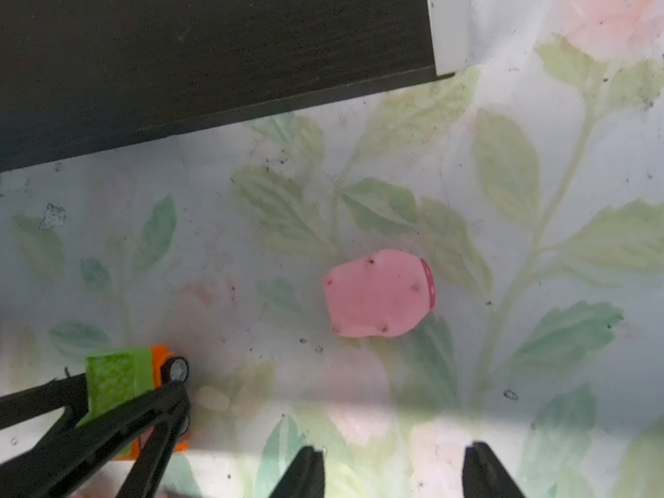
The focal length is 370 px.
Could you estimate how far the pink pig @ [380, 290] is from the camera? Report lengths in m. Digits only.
0.134
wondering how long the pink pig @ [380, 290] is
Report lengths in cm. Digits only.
4.2
